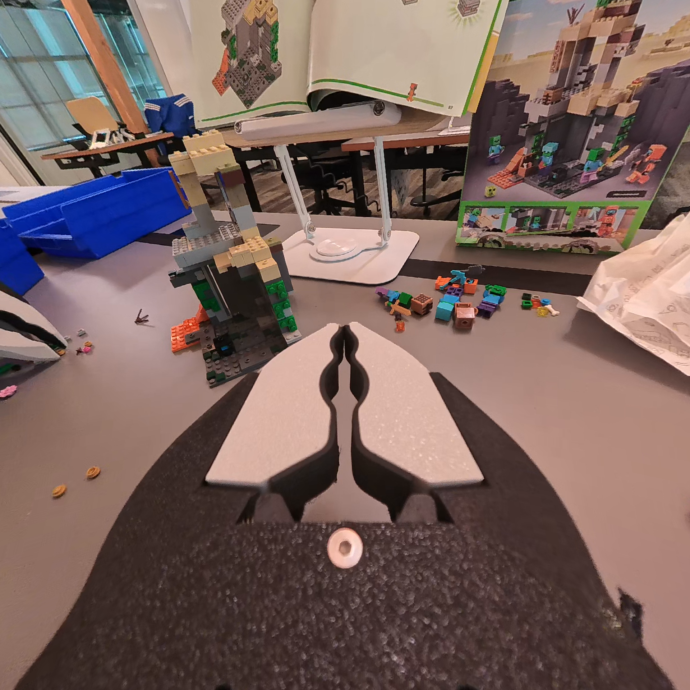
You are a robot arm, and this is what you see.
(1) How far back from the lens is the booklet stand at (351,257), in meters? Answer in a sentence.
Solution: Seen from the camera, the booklet stand at (351,257) lies at a depth of 0.423 m.
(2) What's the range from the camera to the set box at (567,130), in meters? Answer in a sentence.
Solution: The set box at (567,130) appears at a camera distance of 0.300 m.
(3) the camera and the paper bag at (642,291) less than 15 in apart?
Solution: Yes
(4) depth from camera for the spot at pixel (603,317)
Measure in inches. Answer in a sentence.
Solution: Looking through the camera, the spot at pixel (603,317) is about 9.2 in away.
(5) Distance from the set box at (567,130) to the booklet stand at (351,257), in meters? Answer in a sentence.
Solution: Measured in 3D, the distance from the booklet stand at (351,257) to the set box at (567,130) is 0.271 m.
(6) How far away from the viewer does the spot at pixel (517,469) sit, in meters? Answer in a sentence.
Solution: From the viewpoint of this photo, the spot at pixel (517,469) is 0.066 m away.
